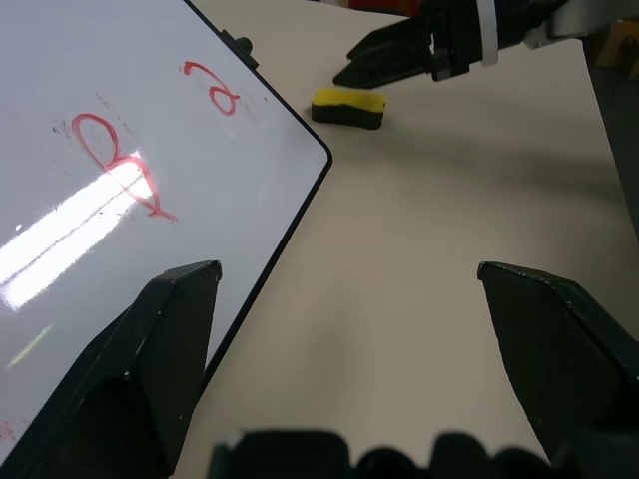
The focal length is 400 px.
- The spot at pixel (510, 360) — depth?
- 8.7 centimetres
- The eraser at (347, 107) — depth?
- 34.7 centimetres
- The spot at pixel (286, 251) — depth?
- 25.2 centimetres
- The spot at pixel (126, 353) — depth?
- 6.1 centimetres
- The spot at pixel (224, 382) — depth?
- 19.1 centimetres
